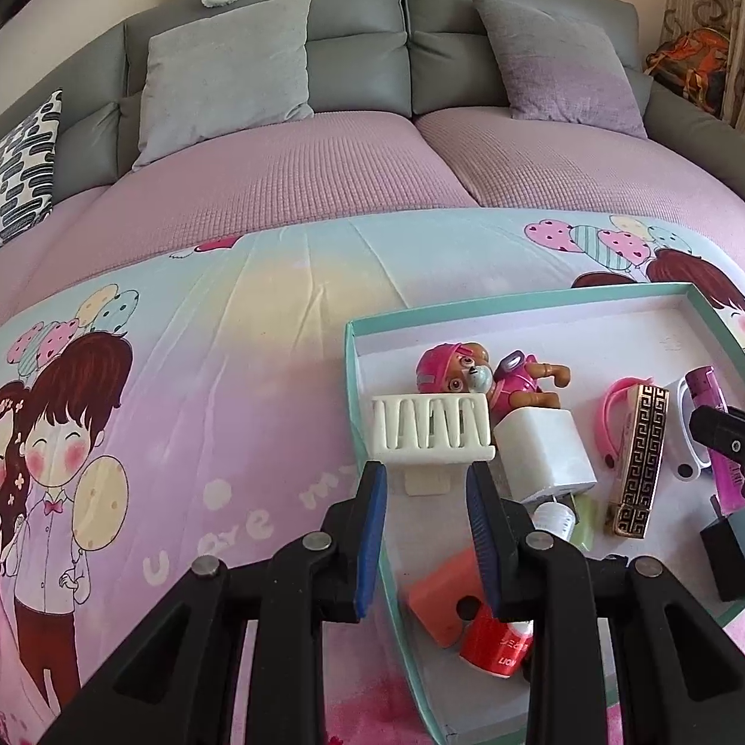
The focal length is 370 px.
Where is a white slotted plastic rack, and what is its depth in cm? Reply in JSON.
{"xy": [431, 431], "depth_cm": 15.2}
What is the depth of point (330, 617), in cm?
6.3
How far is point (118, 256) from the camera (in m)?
0.327
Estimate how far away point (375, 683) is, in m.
0.125
